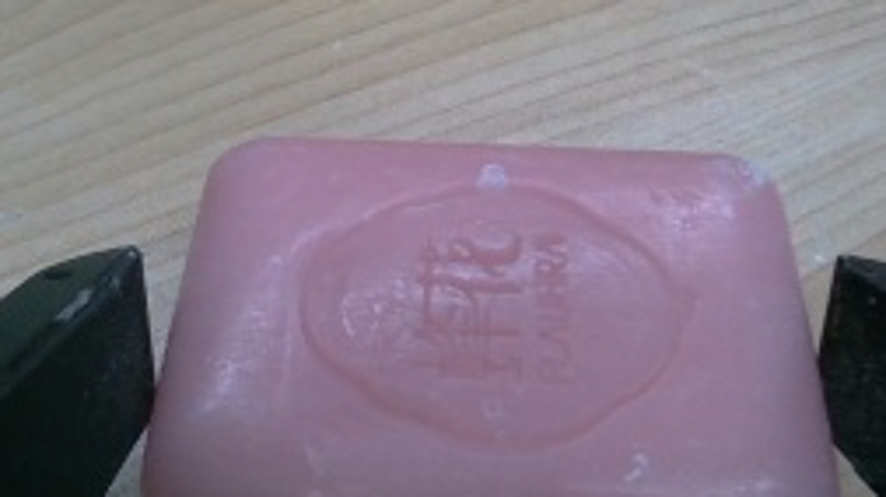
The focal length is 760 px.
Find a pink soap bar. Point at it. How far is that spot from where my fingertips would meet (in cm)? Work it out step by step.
Where the fingertips would meet: at (471, 292), depth ≈ 11.4 cm
Pink soap bar: at (488, 348), depth ≈ 7.9 cm
Ahead = object depth - fingertip depth = 7.9 - 11.4 = -3.5 cm
Right of the fingertips ≈ -0.1 cm
Down from the fingertips ≈ 0.4 cm
Total distance = √(ahead² + right² + down²) = √((-3.5)² + (-0.1)² + 0.4²) = 3.5 cm
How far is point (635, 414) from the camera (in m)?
0.076
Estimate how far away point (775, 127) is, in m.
0.136
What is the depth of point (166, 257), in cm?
12.4
